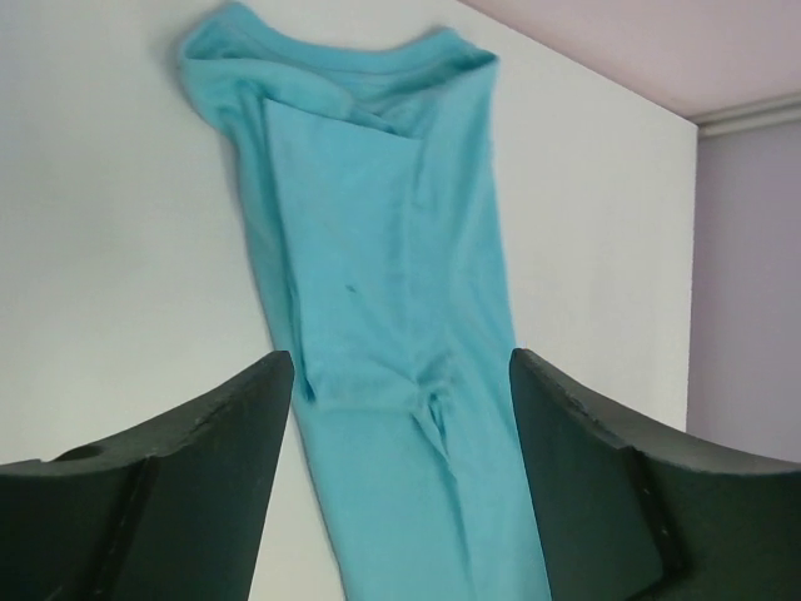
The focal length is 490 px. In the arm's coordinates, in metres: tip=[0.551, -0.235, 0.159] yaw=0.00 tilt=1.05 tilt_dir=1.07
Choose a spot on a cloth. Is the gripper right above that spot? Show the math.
Cloth: at (368, 188)
Where the gripper would land: (234, 330)
Gap right in the image ~ 0.082 m
Gap up in the image ~ 0.084 m
Image right, in the arm's axes = (cos(yaw), sin(yaw)) = (cos(0.00), sin(0.00)) = (1.000, 0.000)
Image up, in the arm's axes = (-sin(yaw), cos(yaw)) = (0.000, 1.000)
Move = gap right * image right + gap up * image up = 0.082 * (1.000, 0.000) + 0.084 * (0.000, 1.000) = (0.082, 0.084) m
Goal = tip + move = (0.551, -0.235) + (0.082, 0.084) = (0.633, -0.151) m
Distance to move = sqrt(0.082**2 + 0.084**2) = 0.117 m
Lined up (within 0.02 m)? 0.117 >= 0.02, so no
